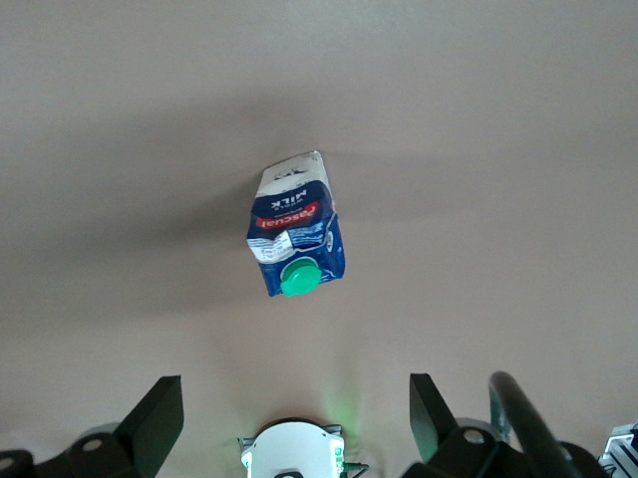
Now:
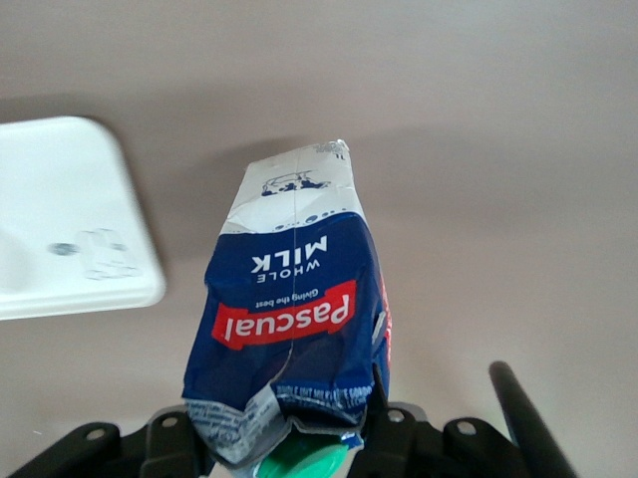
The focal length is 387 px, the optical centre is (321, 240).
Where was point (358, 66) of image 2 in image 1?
[87, 127]
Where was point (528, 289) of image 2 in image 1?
hidden
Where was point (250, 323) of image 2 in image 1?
moved
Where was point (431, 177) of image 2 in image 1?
[176, 206]
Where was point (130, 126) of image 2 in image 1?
out of view
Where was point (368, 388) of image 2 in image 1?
on the gripper
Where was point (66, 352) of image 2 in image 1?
out of view
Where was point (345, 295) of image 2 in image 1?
moved
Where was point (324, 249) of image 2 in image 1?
moved
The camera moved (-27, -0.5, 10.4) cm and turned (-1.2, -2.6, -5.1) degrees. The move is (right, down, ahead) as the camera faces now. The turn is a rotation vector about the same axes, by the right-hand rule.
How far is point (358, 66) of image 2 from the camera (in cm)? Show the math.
Match in image 1: (87, 127)
Lens distortion: small
Without the rotation = (87, 127) rotated by (1.2, 2.6, 5.1) degrees = (120, 102)
Disparity in x = 120 - 358 = -238 px
Pixels from centre = 120 - 321 = -201 px
Depth = (focal length · move right - pixels from centre · move ahead) / disparity = (387 · (-27) - (-201) · 10.4) / (-238) = (-10449 - (-2090.4)) / (-238) = -8358.6 / (-238) = 35.1 cm
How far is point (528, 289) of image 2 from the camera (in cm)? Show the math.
Match in image 1: hidden, so can't triangulate
Estimated depth ≈ 45.6 cm
